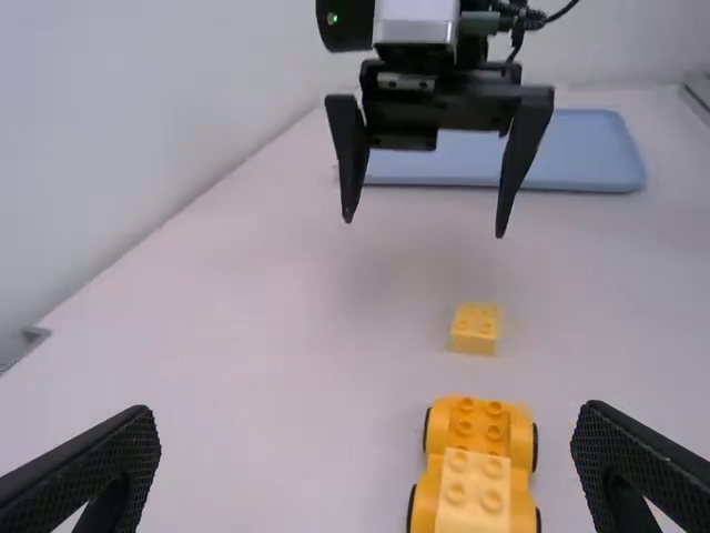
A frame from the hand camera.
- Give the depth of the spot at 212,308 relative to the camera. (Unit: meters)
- 0.398 meters
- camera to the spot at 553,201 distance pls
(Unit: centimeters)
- 48.2 centimeters
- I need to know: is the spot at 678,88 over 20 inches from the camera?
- yes
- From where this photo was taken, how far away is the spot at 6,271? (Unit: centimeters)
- 40.3 centimeters
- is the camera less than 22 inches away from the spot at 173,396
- yes
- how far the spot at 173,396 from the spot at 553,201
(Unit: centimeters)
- 42.3 centimeters
